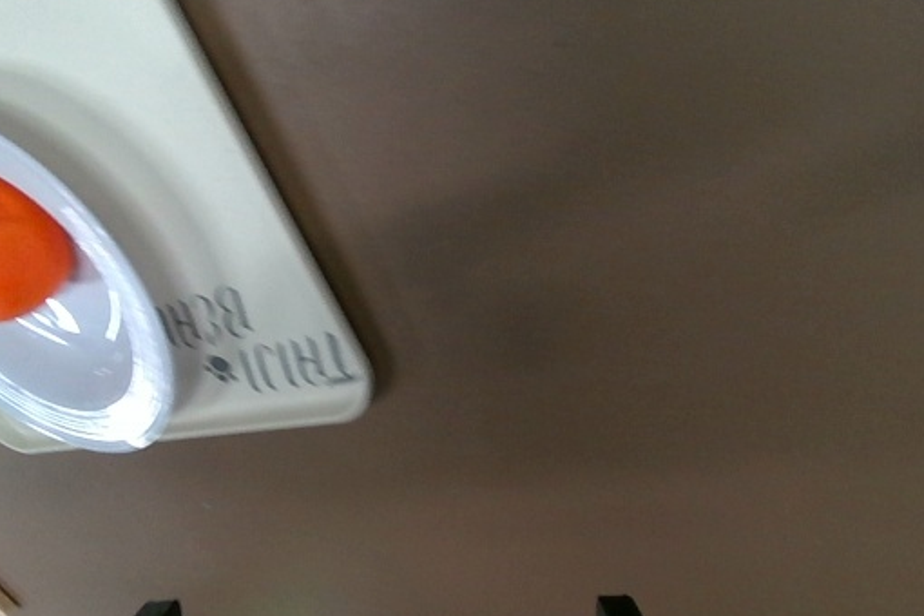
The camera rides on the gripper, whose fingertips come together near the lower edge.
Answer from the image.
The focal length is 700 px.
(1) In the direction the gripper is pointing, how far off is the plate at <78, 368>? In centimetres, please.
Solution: About 30.6 cm
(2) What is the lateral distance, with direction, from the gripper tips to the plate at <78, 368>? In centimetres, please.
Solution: Left: 22.6 cm
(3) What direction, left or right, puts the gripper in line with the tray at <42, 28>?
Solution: Left
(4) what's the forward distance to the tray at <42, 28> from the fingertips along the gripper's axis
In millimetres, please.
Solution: About 174 mm
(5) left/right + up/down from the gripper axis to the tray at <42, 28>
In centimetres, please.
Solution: Left: 16.6 cm; up: 18.7 cm
